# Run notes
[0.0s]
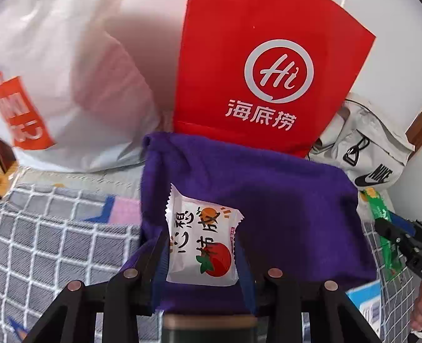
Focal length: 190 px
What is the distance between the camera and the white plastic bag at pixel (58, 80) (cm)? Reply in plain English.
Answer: Estimated at 9.8 cm.
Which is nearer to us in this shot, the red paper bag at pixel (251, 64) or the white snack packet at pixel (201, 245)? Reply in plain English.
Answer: The white snack packet is nearer the lens.
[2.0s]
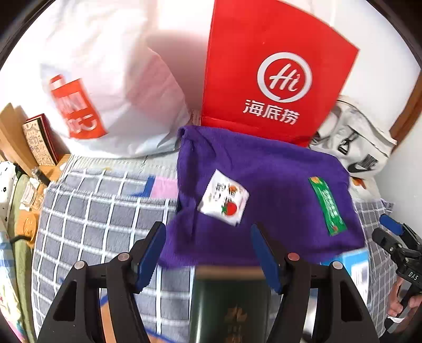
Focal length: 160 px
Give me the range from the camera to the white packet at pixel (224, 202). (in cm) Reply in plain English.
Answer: The camera is 22.7 cm from the white packet at pixel (224, 202).
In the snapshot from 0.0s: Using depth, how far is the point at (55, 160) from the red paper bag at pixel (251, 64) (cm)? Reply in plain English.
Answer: Looks like 25.5 cm.
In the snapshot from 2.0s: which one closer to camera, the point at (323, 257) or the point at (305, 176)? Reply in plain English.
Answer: The point at (323, 257) is closest.
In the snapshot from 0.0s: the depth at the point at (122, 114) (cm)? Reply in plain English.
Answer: About 18.4 cm from the camera.
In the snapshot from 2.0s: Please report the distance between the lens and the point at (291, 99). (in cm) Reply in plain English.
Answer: 20.5 cm or so.
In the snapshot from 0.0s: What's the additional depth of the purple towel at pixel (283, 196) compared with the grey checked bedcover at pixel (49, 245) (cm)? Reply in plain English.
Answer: Something like 12.2 cm.
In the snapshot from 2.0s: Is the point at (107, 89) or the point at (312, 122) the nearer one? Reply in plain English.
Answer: The closer one is the point at (107, 89).
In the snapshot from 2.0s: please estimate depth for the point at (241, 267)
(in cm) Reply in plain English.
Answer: Its depth is about 14.0 cm.
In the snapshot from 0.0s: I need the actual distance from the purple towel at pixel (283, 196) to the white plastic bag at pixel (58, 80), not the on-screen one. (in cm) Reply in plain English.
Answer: Around 30.6 cm, point to point.
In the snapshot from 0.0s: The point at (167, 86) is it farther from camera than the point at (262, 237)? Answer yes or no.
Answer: yes
